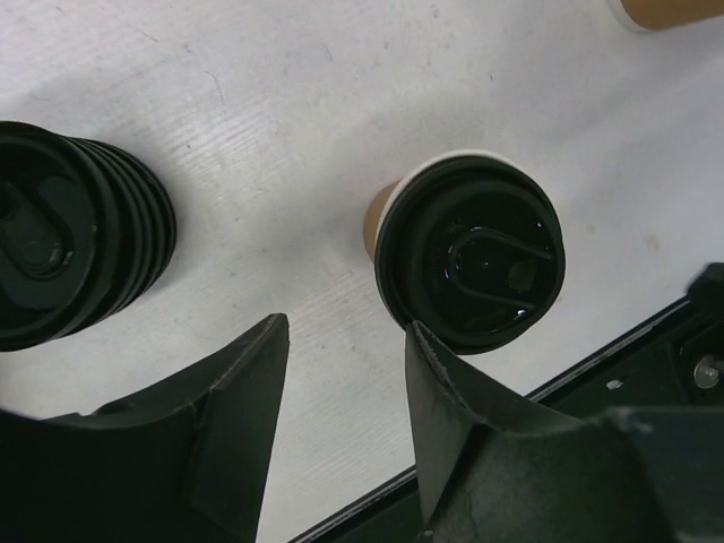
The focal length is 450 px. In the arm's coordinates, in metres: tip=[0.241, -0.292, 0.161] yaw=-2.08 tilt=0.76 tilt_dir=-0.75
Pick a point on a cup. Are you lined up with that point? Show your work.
Cup: at (464, 238)
Where the gripper would land if lowered vertically: (305, 269)
Error right in the image ≈ 0.055 m
Error up in the image ≈ 0.028 m
Image right, in the arm's axes = (cos(yaw), sin(yaw)) = (cos(-2.08), sin(-2.08)) = (-0.487, -0.873)
Image up, in the arm's axes = (-sin(yaw), cos(yaw)) = (0.873, -0.487)
Move = error right × image right + error up × image up = 0.055 × (-0.487, -0.873) + 0.028 × (0.873, -0.487) = (-0.002, -0.062) m
New position = tip + move = (0.241, -0.292) + (-0.002, -0.062) = (0.239, -0.354) m
Length of the move = √((-0.002)² + (-0.062)²) = 0.062 m
Lined up (within 0.02 m)? 0.062 ≥ 0.02, so no
